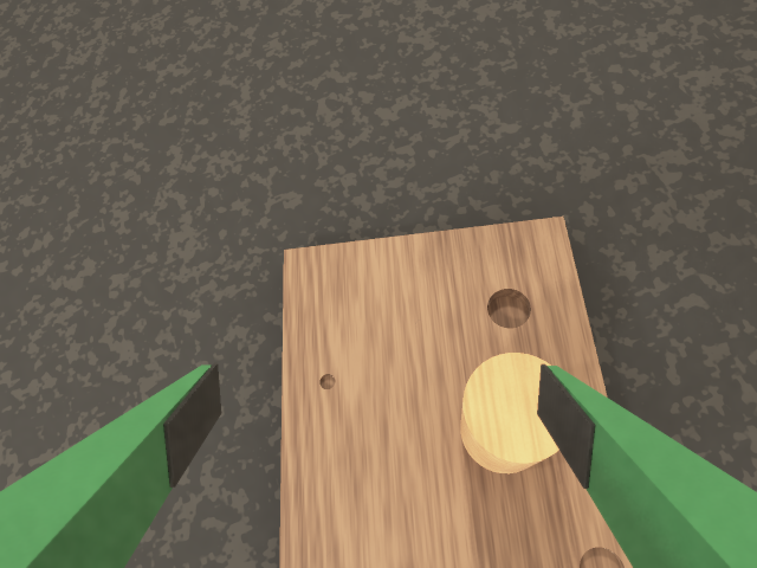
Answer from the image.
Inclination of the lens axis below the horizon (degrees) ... 65 deg
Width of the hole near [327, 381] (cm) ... 0.8 centimeters
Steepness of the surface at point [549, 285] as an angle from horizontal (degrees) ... 0 deg
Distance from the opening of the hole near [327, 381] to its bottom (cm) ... 0.4 centimeters
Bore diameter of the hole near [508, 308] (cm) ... 2.2 centimeters
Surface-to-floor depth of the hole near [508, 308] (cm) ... 1.1 centimeters
